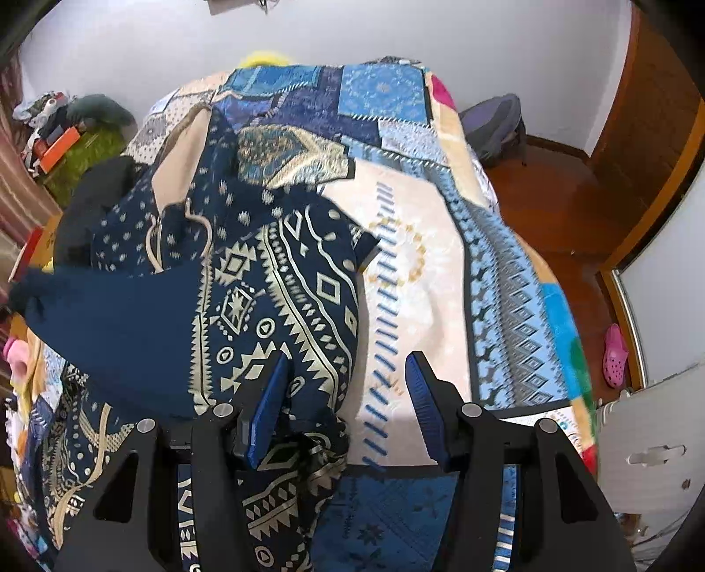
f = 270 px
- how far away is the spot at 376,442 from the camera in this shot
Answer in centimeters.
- 12.8 centimeters
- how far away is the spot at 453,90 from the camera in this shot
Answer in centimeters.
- 108.4 centimeters
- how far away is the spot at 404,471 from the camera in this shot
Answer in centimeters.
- 11.8 centimeters
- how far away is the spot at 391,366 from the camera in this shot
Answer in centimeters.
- 15.3 centimeters
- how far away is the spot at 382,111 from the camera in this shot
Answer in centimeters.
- 48.1 centimeters
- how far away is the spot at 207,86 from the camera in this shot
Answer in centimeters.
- 47.0 centimeters
